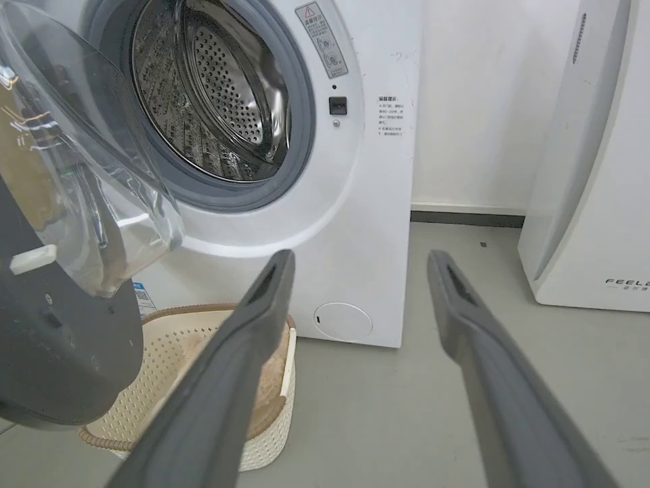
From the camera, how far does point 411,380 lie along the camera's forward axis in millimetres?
624

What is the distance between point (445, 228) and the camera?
1.017 metres

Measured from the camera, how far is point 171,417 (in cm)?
6.3

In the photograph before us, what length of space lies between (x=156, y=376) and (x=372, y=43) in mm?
653

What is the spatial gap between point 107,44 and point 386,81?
0.394m

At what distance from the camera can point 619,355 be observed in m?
0.601

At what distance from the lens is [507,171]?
876mm

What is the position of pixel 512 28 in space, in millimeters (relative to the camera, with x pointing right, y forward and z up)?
(414, 688, 477)

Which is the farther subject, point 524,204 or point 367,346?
point 524,204

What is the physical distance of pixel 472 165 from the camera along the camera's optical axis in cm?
89.2

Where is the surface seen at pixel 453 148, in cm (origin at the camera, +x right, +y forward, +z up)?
(35.0, 87.8, 26.2)

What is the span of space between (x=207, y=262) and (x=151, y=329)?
151 mm

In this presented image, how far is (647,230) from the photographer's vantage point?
53.6cm

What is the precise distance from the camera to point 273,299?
9.2cm

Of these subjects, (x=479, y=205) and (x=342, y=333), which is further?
(x=479, y=205)

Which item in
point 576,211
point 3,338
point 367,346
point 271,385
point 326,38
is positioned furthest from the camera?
point 367,346

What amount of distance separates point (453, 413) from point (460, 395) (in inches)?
1.56

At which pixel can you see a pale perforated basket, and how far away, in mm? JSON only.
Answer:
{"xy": [160, 352], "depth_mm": 644}
